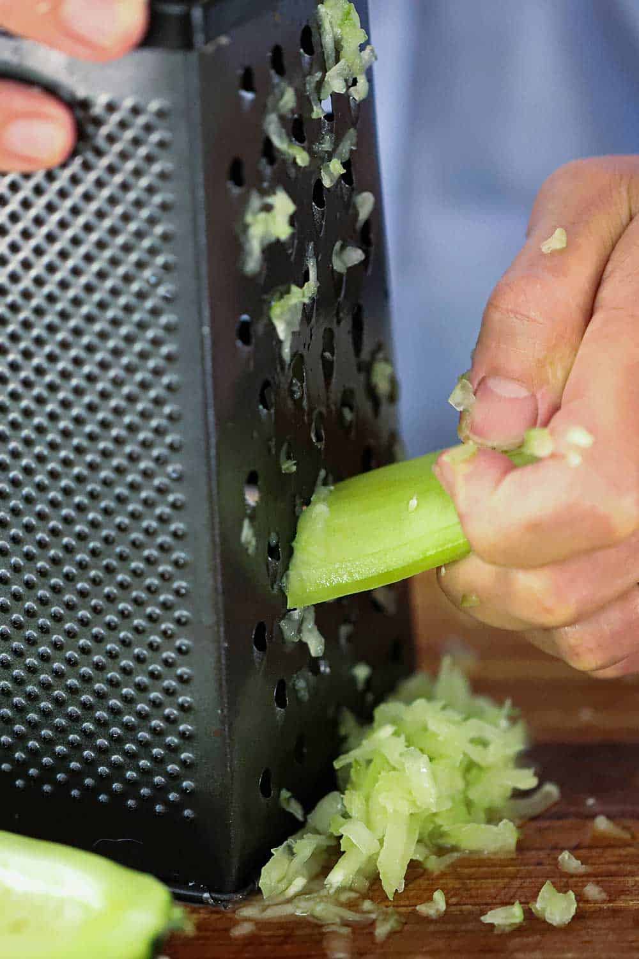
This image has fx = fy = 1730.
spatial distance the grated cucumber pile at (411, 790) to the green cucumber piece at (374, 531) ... 6.6 cm.
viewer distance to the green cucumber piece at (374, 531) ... 41.6 cm.
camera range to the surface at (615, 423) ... 39.5 cm.
